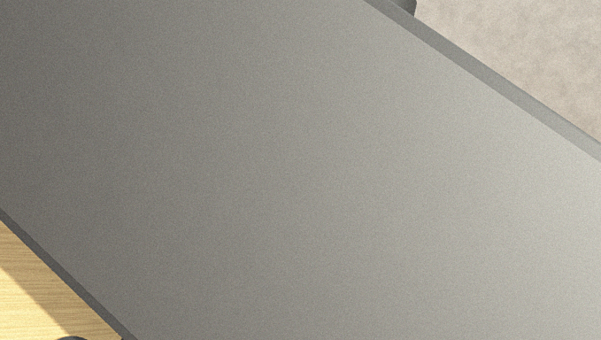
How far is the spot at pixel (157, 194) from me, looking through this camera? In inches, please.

Relative to the camera, the spot at pixel (157, 194) sits at a depth of 23.4 in.

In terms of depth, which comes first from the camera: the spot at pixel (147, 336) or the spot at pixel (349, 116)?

Of the two, the spot at pixel (147, 336) and the spot at pixel (349, 116), the one nearest the camera is the spot at pixel (349, 116).

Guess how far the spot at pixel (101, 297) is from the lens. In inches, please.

The camera is separated from the spot at pixel (101, 297) by 25.0 in.

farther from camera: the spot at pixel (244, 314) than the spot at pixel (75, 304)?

No

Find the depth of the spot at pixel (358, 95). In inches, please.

Relative to the camera, the spot at pixel (358, 95) sits at a depth of 19.9 in.

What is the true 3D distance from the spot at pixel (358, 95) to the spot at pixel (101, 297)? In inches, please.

The distance separating the spot at pixel (358, 95) and the spot at pixel (101, 297) is roughly 11.7 in.

